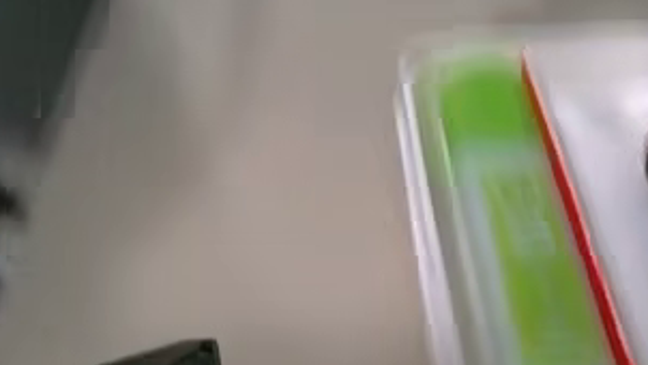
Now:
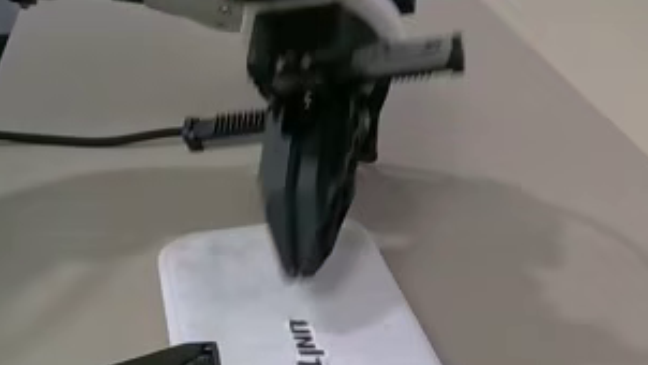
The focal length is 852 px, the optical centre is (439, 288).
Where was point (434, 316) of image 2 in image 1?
out of view
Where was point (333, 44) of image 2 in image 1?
out of view
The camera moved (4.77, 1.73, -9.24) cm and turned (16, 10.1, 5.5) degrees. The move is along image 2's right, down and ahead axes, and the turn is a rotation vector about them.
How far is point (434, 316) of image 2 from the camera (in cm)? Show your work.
In image 1: out of view, so can't triangulate
Estimated depth: about 36.7 cm
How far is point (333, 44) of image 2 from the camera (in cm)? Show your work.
In image 1: out of view, so can't triangulate
Estimated depth: about 31.5 cm
